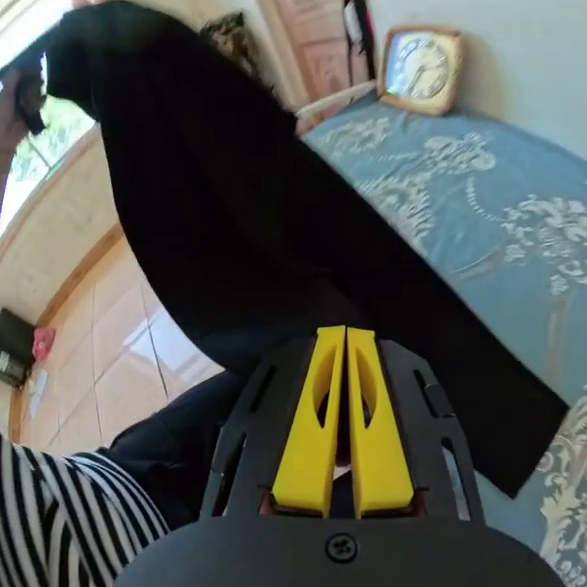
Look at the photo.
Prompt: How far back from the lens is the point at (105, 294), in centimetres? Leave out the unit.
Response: 212.8

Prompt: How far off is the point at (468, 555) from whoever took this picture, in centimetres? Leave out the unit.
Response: 2.9

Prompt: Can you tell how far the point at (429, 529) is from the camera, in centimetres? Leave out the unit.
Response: 3.6

